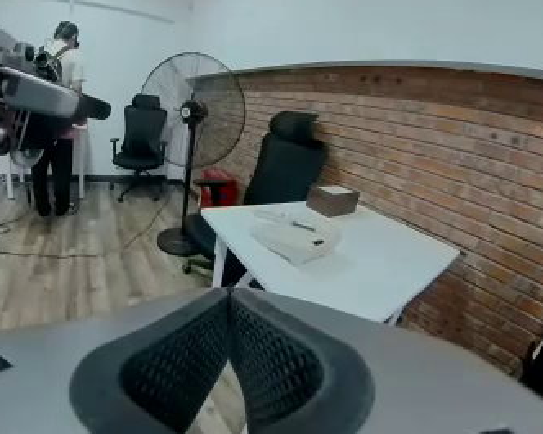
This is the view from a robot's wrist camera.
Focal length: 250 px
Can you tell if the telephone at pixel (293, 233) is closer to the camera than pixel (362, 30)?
yes
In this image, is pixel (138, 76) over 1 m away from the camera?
yes
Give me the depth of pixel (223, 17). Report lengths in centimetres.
188.6 cm
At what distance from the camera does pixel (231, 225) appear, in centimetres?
78.8 cm
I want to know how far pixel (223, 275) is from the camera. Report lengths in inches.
32.9 in
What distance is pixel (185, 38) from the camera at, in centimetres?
256.9 cm
